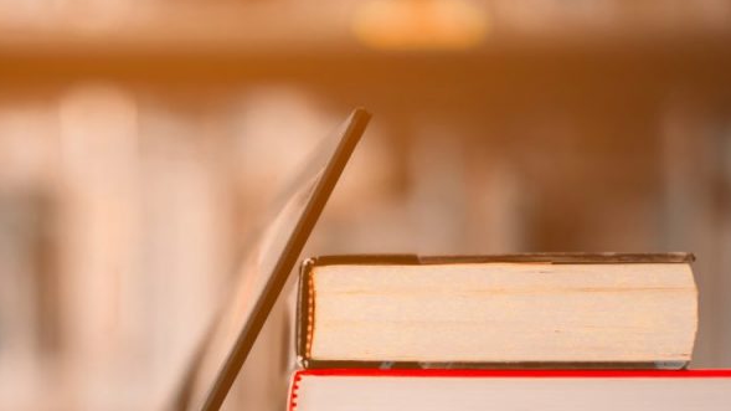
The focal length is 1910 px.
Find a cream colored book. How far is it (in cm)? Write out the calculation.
Pixel: (499, 311)
Opposite edges: (299, 311), (696, 311)
Span in pixels = 696 - 299 = 397 px
Actual span ≈ 13.4 cm
Depth = focal length · actual span / span in pixels = 1910 · 13.4 / 397 = 64.5 cm
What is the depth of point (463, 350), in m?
0.644
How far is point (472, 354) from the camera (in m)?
0.644
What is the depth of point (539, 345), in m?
0.644
